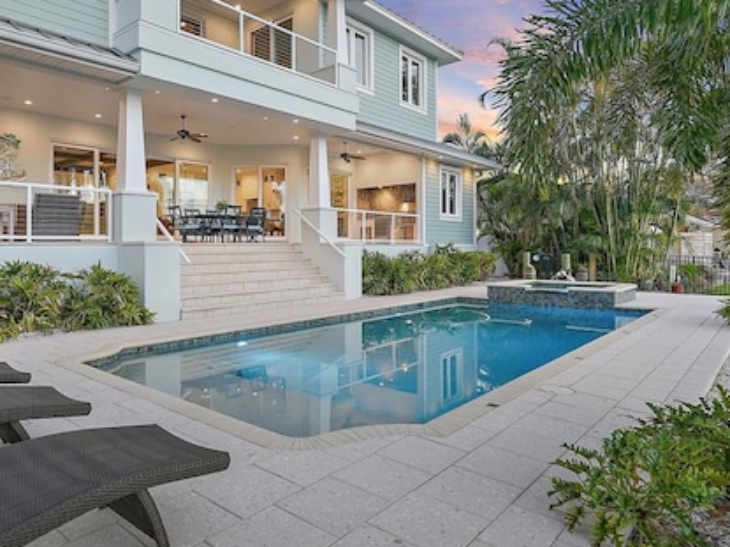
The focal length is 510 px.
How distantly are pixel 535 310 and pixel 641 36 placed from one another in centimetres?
1014

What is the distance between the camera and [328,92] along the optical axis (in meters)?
12.1

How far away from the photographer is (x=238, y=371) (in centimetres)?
659

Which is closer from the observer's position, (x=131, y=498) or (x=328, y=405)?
(x=131, y=498)

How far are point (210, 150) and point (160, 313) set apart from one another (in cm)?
760

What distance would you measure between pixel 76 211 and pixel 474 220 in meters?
14.8

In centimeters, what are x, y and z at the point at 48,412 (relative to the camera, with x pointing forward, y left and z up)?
(285, 189, -83)

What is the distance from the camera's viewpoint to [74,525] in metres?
2.48

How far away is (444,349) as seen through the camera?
343 inches

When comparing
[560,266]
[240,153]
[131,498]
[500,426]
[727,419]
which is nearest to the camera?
[131,498]

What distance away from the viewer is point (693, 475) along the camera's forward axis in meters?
2.74

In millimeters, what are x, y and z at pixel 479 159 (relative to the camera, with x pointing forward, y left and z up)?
(18927, -4028, 4198)

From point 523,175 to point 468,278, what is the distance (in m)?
13.3

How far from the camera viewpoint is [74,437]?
7.99ft

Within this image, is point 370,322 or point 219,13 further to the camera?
point 219,13

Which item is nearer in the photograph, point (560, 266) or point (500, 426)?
point (500, 426)

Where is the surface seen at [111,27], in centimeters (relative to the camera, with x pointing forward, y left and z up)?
(870, 475, 462)

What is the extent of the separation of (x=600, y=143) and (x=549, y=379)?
1257 centimetres

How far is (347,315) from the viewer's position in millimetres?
10398

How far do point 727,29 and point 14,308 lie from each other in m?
8.75

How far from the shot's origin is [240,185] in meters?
16.2

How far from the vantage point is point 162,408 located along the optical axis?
4283 millimetres

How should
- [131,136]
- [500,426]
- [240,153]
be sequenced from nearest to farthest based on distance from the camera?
[500,426] < [131,136] < [240,153]
